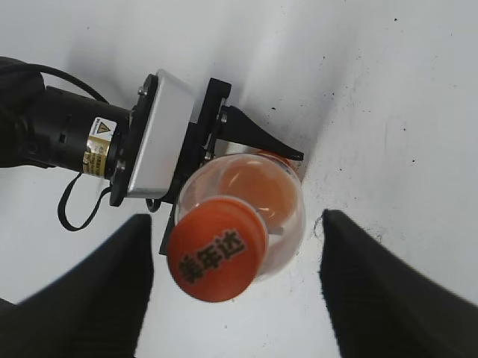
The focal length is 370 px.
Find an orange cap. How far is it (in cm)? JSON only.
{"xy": [218, 242], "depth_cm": 11.4}
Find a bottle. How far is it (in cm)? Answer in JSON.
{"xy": [237, 231], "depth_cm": 11.5}
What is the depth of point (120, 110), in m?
0.27
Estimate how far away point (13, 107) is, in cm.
23.9
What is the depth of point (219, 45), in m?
0.34
